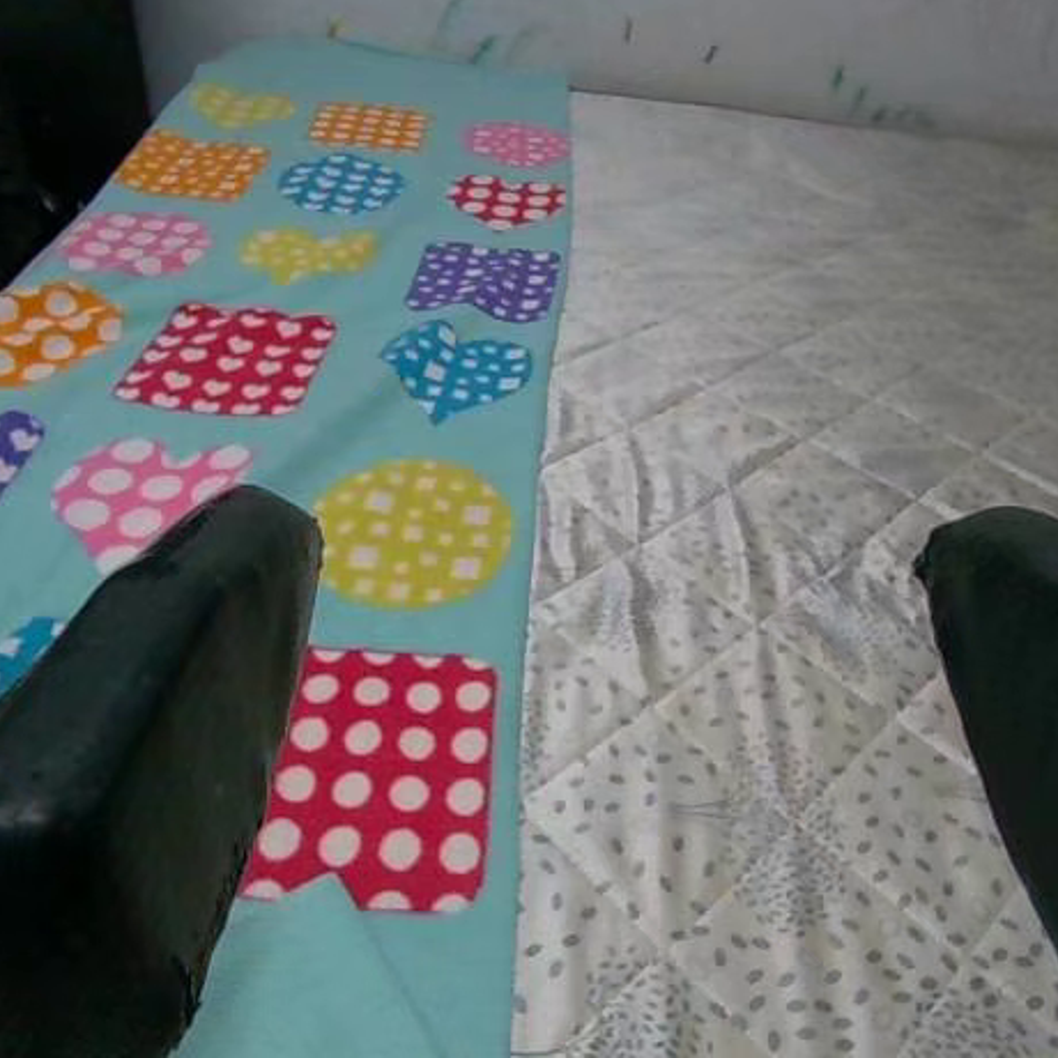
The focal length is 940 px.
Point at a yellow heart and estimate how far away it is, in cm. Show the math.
Location: (288, 254)
Edge pixels: (242, 255), (373, 255)
Span in the image = 373 − 242 = 131 px
Real span ≈ 11.9 cm
Depth = focal length × real span ÷ span in the image = 940 × 11.9 ÷ 131 = 85.4 cm
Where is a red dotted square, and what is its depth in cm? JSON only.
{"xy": [380, 783], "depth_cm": 47.9}
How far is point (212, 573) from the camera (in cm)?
7.6
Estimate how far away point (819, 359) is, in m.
0.85
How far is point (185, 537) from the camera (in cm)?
8.4
